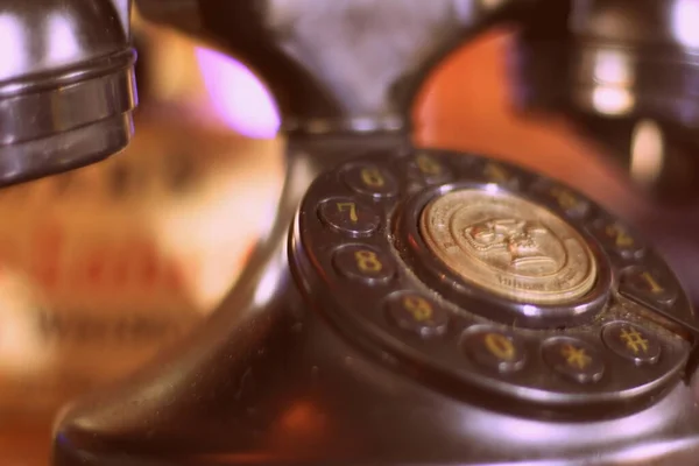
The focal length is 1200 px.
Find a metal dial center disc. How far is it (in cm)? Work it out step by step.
Pixel: (509, 247)
Edge pixels: (423, 212), (593, 280)
Size in pixels = √((593 - 423)² + (280 - 212)²) = 183 px
Real size ≈ 3.9 cm
Depth = focal length · real size / size in pixels = 1200 · 3.9 / 183 = 25.6 cm
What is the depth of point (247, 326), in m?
0.250
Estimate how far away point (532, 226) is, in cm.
26.4
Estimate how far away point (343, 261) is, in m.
0.243
